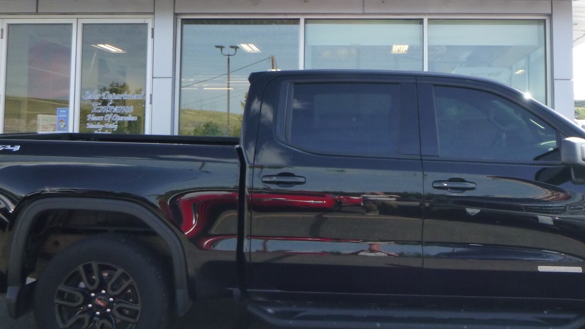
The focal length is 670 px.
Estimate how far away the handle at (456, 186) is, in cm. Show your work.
Edge pixels: (432, 185), (476, 185)
True span ≈ 28.1 cm
Span in the image = 476 - 432 = 44 px
Distance = focal length × true span / span in the image = 670 × 28.1 / 44 = 427.9 cm
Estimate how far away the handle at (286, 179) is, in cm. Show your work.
Edge pixels: (261, 178), (305, 180)
True span ≈ 28.1 cm
Span in the image = √((305 - 261)² + (180 - 178)²) = 44 px
Distance = focal length × true span / span in the image = 670 × 28.1 / 44 = 427.9 cm
